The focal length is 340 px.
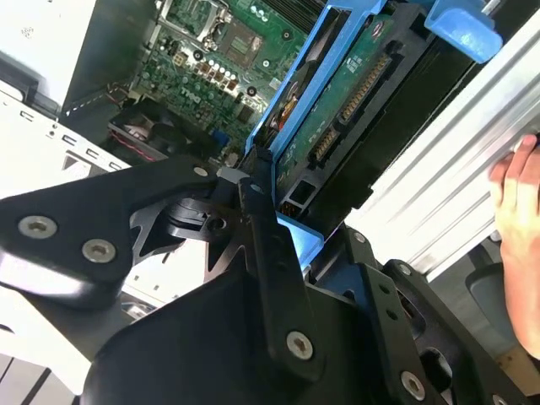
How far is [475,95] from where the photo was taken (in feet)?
1.33

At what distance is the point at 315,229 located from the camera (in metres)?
0.13

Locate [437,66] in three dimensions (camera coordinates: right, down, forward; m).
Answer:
(0.052, -0.041, 0.102)

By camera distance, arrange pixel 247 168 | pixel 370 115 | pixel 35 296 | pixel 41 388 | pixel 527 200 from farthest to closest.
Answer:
1. pixel 41 388
2. pixel 527 200
3. pixel 247 168
4. pixel 370 115
5. pixel 35 296

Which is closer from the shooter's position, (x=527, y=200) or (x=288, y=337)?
(x=288, y=337)

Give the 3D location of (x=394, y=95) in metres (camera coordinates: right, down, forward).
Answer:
(0.041, -0.034, 0.108)

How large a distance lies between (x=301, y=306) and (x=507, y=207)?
478 mm

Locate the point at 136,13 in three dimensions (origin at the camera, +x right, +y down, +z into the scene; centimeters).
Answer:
(-12.7, -18.1, 31.8)

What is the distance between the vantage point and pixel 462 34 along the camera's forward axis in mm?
92

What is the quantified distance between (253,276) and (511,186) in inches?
18.05

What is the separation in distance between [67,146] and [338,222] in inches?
10.36

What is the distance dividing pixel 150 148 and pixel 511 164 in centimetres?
42.6

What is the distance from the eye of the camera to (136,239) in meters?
0.09

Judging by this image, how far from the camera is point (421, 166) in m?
0.46

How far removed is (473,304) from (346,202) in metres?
1.99

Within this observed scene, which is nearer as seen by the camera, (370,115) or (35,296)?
(35,296)

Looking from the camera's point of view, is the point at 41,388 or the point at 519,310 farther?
the point at 41,388

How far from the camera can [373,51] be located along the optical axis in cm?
11.0

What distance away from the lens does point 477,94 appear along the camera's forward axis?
1.327 feet

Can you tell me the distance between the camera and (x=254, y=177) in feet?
0.42

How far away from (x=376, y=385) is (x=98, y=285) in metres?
0.06

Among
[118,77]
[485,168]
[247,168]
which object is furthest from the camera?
[485,168]

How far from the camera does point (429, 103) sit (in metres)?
0.11
